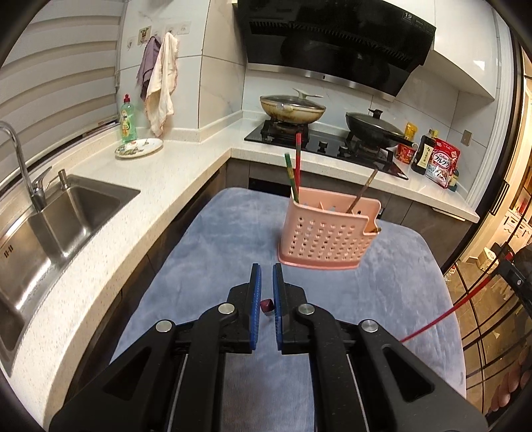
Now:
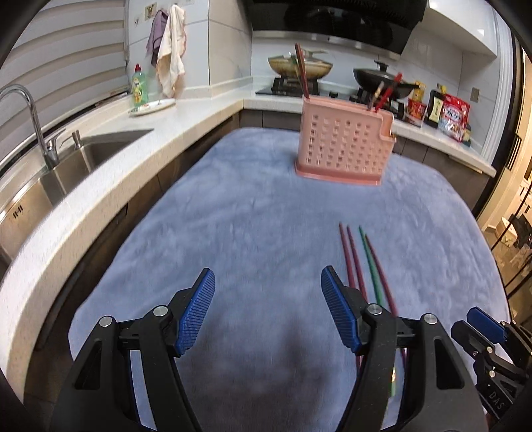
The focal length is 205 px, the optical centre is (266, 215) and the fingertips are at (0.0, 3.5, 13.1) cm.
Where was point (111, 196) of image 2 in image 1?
[107, 288]
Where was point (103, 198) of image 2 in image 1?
[100, 292]
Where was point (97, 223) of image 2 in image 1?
[99, 312]
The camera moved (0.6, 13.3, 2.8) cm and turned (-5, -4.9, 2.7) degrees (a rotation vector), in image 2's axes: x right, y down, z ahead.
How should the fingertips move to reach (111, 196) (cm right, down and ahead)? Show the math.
Match in image 1: (107, 288)
Lens distortion: too large to triangulate
Depth by eye: about 24.2 cm
Right of the camera: about -23.3 cm
Down from the camera: about -2.8 cm
From the fingertips = (right, down, depth) - fingertips = (-23.3, -2.8, 24.2) - (0.0, 3.5, 13.1) = (-23.3, -6.3, 11.1) cm
Between the fingers? no
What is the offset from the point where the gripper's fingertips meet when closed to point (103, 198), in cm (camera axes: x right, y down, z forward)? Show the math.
Match in image 1: (100, 292)
Lens distortion: too large to triangulate
Depth by eye: about 22.6 cm
Right of the camera: about -23.6 cm
Down from the camera: about -2.4 cm
From the fingertips = (right, down, depth) - fingertips = (-23.6, -2.4, 22.6) - (0.0, 3.5, 13.1) = (-23.6, -5.9, 9.5) cm
Between the fingers? no
